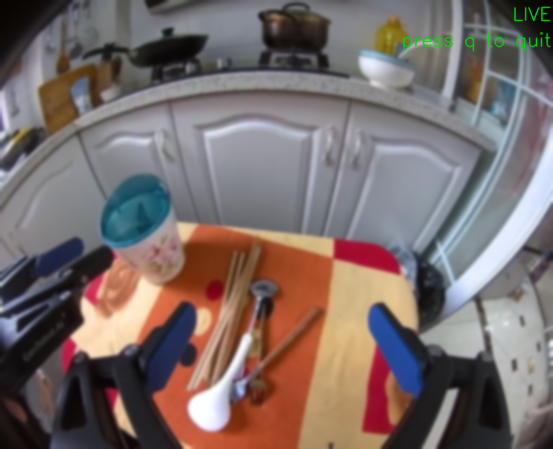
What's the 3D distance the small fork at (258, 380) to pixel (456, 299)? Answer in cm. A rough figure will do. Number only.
69
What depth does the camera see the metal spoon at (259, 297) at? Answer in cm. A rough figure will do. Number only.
30
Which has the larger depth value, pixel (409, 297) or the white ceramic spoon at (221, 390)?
pixel (409, 297)
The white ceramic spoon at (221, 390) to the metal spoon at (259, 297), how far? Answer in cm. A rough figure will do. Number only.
14
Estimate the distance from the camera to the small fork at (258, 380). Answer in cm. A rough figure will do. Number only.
22
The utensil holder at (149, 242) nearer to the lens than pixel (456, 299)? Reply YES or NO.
YES.
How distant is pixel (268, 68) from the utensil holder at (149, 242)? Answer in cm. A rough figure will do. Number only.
50
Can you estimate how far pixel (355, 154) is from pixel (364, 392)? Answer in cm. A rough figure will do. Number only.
49
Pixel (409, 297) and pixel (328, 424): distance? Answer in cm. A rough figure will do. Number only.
24
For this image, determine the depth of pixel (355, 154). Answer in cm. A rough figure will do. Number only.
47
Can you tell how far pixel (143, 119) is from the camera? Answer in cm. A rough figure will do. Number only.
43
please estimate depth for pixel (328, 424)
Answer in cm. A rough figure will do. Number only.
19
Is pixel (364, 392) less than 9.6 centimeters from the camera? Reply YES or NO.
NO.
